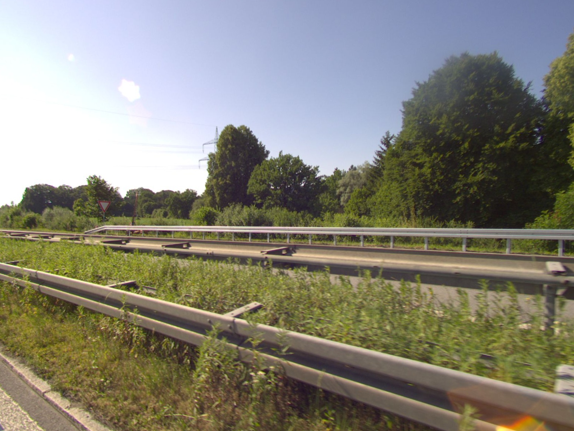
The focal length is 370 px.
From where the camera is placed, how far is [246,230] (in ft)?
66.2

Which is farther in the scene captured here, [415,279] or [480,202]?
[480,202]

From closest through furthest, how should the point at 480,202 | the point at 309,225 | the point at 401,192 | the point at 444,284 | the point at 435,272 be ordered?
the point at 435,272 < the point at 444,284 < the point at 309,225 < the point at 480,202 < the point at 401,192

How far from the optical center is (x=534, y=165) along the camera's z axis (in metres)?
35.3

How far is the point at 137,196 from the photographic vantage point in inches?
1208

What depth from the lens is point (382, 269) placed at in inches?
121

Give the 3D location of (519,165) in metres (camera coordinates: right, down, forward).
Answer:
(20.86, -4.42, 34.96)

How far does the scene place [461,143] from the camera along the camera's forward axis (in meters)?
42.9

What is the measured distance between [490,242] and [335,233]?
20.9ft

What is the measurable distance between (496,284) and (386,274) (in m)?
0.91

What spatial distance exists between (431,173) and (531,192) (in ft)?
28.0

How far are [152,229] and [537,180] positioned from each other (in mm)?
33129

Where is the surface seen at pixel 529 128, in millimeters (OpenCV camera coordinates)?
(22756, -7949, 36676)

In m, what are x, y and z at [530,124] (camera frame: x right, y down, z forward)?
(21.95, -8.04, 35.21)

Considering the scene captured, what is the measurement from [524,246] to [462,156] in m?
24.8

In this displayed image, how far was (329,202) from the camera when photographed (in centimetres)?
7253

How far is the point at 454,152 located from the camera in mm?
37928

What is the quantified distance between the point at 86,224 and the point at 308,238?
1274 inches

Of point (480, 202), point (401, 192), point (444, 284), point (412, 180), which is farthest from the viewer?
point (401, 192)

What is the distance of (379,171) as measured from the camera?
5869cm

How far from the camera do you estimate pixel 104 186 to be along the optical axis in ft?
138

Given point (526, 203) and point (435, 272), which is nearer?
point (435, 272)

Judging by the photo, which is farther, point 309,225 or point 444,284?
point 309,225
